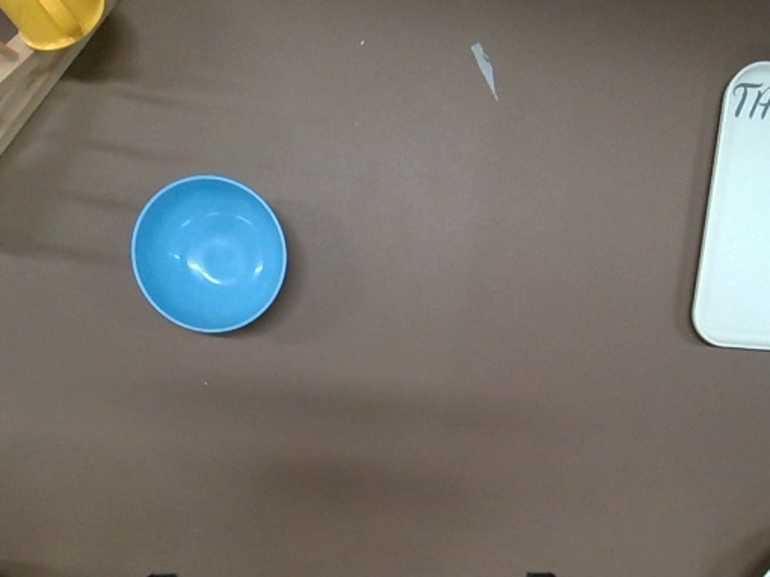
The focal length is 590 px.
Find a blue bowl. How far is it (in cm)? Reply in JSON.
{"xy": [207, 240], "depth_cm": 54.2}
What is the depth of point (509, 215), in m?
0.56
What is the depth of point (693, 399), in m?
0.59
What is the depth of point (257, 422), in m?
0.58
